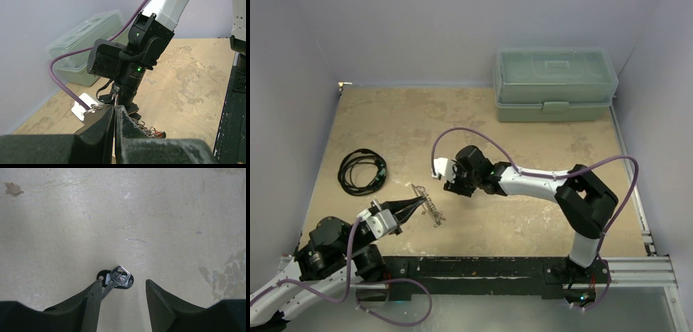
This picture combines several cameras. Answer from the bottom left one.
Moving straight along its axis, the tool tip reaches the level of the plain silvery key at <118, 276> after 26 millimeters.
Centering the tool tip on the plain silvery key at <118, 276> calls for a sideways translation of 8 millimeters to the left.
